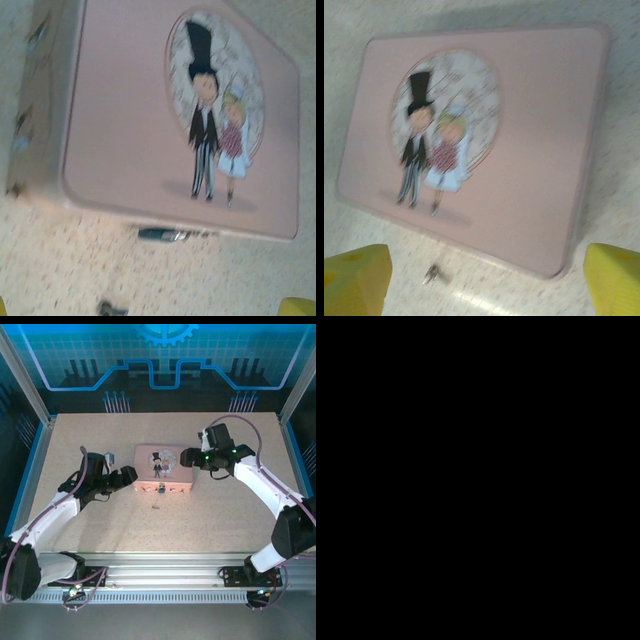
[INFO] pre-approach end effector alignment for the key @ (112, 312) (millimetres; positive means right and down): -23, 129
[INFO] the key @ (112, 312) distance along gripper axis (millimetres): 119
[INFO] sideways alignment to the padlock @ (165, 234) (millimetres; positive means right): 19
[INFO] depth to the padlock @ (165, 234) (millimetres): 246
